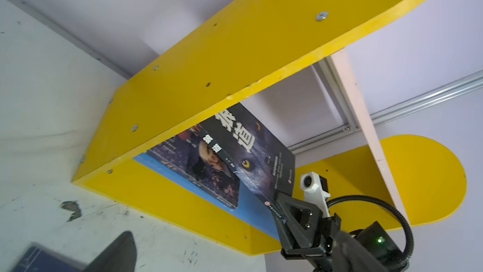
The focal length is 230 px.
the black wolf-cover book at pixel (245,146) horizontal side vs hand = right
the black wolf-cover book at pixel (245,146) depth estimate (centimeters) = 38.6
